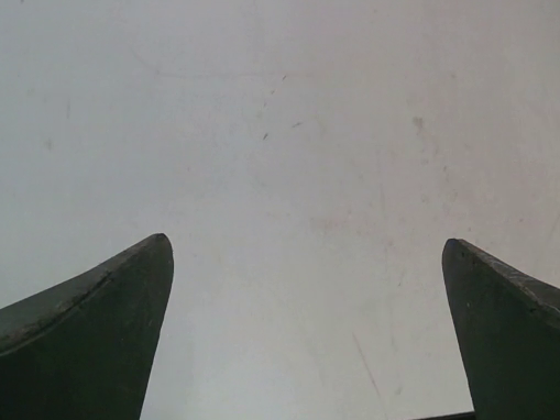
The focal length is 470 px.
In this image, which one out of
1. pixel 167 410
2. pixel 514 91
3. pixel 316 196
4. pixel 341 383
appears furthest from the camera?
pixel 514 91

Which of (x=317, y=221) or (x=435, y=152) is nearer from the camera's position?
(x=317, y=221)

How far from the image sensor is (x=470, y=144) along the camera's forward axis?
0.460 meters

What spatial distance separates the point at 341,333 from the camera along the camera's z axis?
39.6 cm

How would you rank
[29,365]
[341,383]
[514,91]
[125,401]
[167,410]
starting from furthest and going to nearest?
[514,91] > [341,383] > [167,410] > [125,401] > [29,365]

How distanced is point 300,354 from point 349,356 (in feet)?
0.135

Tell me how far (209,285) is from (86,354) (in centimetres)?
29.0

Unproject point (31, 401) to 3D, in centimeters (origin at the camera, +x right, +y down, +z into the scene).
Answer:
(-4.0, 3.1, 7.9)

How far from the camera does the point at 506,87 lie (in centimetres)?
48.3

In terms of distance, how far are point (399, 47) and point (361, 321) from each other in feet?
0.898

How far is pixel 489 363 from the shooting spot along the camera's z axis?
0.109m

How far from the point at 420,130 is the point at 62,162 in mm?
320

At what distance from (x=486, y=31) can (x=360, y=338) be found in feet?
1.167

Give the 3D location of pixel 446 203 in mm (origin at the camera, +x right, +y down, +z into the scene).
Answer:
(158, -6, 440)

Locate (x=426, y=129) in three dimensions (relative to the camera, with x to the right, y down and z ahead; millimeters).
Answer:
(144, -79, 453)

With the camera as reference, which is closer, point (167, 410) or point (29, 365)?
point (29, 365)

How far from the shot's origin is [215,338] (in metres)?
0.377

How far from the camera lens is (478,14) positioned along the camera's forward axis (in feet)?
1.633

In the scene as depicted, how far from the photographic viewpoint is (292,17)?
0.452 m

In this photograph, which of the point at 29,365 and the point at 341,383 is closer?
the point at 29,365

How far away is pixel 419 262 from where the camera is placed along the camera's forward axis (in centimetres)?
42.3

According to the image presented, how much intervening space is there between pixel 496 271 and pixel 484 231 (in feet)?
1.193

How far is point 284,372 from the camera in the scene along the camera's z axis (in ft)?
1.250
